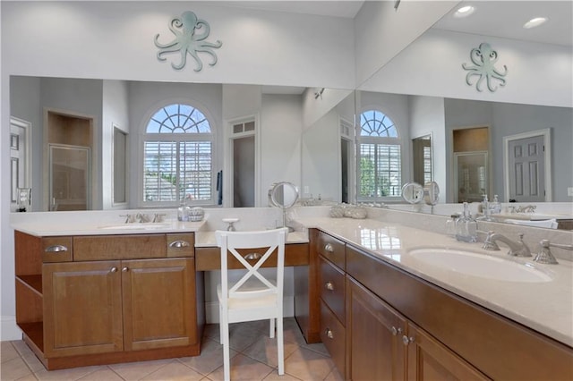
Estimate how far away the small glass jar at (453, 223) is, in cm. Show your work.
Edge pixels: (455, 213), (451, 236)
Physical span ≈ 12.3 cm
Span in pixels = √((455 - 451)² + (236 - 213)²) = 23 px
Focal length ≈ 280 px
Depth = focal length · physical span / span in pixels = 280 · 12.3 / 23 = 149.7 cm
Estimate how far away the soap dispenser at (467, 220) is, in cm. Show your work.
Edge pixels: (466, 202), (466, 242)
Physical span ≈ 18.4 cm
Span in pixels = 242 - 202 = 40 px
Depth = focal length · physical span / span in pixels = 280 · 18.4 / 40 = 128.8 cm
